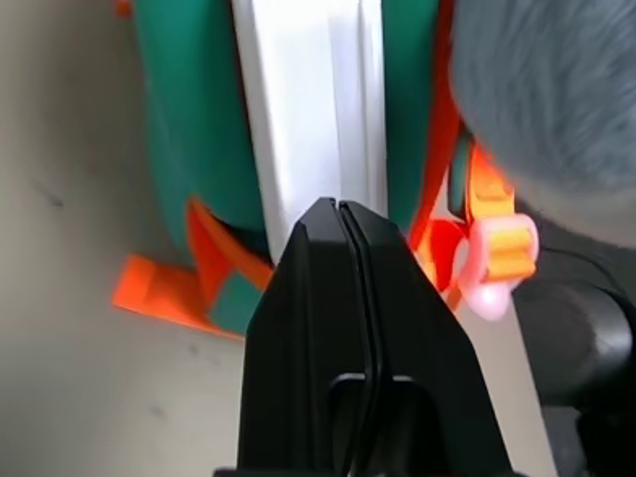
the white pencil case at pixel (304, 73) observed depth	13cm.
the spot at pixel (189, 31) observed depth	13cm.
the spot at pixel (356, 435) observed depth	9cm.
